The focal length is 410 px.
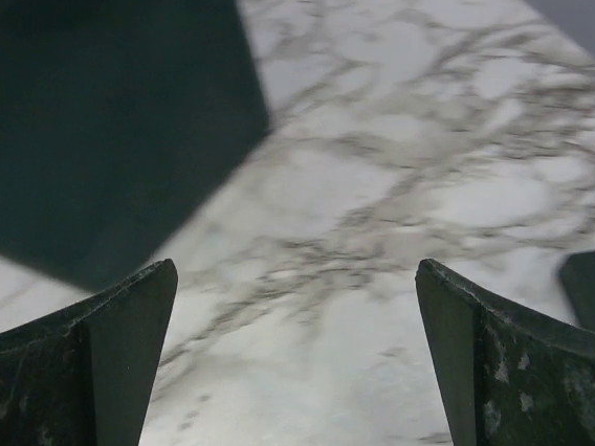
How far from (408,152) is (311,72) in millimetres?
137

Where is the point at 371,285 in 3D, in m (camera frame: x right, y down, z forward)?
(0.049, 0.042, 0.273)

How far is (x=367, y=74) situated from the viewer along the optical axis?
1.233 ft

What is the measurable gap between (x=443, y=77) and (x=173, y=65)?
0.753 ft

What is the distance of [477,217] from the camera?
28.0 centimetres

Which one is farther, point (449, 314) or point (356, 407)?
point (356, 407)

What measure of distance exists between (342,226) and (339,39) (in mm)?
219

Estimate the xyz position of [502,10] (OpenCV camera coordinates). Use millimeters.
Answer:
(195, -202, 379)

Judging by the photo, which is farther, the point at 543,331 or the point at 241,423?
the point at 241,423

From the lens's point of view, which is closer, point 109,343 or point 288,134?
point 109,343

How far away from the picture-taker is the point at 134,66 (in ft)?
0.762

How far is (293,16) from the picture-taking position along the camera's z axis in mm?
449

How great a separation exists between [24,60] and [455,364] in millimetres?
218

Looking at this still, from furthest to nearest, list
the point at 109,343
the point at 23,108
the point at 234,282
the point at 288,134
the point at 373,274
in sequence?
1. the point at 288,134
2. the point at 234,282
3. the point at 373,274
4. the point at 23,108
5. the point at 109,343

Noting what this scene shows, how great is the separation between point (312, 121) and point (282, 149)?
0.124 feet

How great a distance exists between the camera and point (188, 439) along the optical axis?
0.252 m

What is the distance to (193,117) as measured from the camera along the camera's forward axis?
0.934 feet

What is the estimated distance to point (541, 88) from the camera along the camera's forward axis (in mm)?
323

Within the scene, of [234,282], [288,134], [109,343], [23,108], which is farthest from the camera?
[288,134]

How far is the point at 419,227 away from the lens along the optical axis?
286 mm

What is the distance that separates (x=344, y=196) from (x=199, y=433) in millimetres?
188

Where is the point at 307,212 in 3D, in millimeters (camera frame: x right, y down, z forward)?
(8, -8, 315)

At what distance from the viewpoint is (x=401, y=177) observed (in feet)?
1.019
